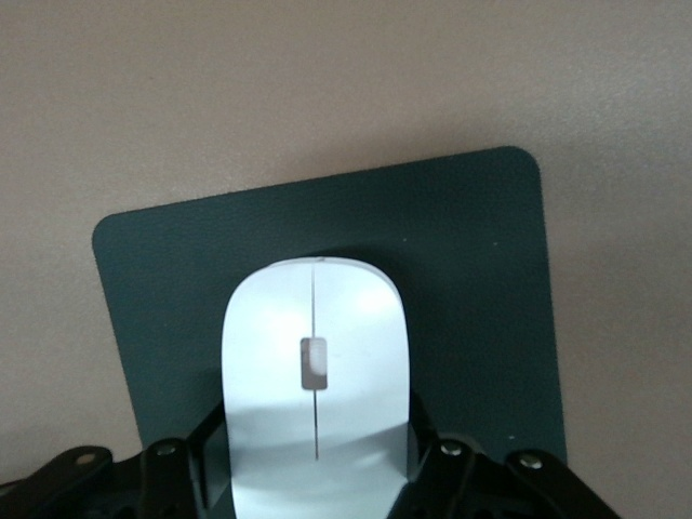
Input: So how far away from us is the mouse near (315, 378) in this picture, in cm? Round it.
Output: 12 centimetres
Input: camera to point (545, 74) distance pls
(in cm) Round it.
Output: 14 centimetres
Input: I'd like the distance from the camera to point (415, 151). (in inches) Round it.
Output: 6 inches
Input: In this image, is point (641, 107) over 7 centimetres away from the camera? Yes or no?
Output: yes
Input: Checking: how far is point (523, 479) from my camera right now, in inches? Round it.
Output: 4 inches
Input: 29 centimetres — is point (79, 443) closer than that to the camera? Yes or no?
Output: yes
